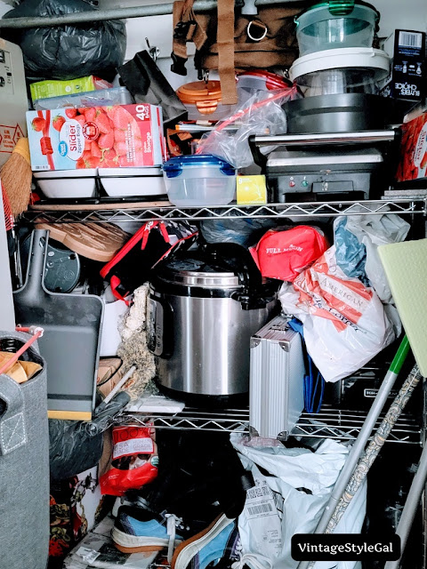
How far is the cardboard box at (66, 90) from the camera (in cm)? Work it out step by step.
Opposite edges: (30, 97), (110, 83)
Physical size across the line of sight ≈ 26.4 cm
Size in pixels = √((110 − 30)² + (97 − 83)²) = 81 px
Focal length ≈ 480 px
Distance from the camera = focal length × physical size / size in pixels = 480 × 26.4 / 81 = 156.4 cm
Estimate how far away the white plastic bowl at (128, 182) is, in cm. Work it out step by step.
Opposite edges: (100, 183), (164, 180)
Physical size across the line of sight ≈ 18.1 cm
Size in pixels = √((164 − 100)² + (183 − 180)²) = 64 px
Distance from the camera = focal length × physical size / size in pixels = 480 × 18.1 / 64 = 135.8 cm
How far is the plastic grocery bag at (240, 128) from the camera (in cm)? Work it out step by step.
Opposite edges: (219, 158), (295, 87)
Physical size across the line of sight ≈ 29.4 cm
Size in pixels = √((295 − 219)² + (158 − 87)²) = 104 px
Distance from the camera = focal length × physical size / size in pixels = 480 × 29.4 / 104 = 135.7 cm
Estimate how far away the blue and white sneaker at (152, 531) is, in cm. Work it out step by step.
Opposite edges: (113, 526), (183, 539)
Physical size across the line of sight ≈ 22.8 cm
Size in pixels = √((183 − 113)² + (539 − 526)²) = 71 px
Distance from the camera = focal length × physical size / size in pixels = 480 × 22.8 / 71 = 154.1 cm
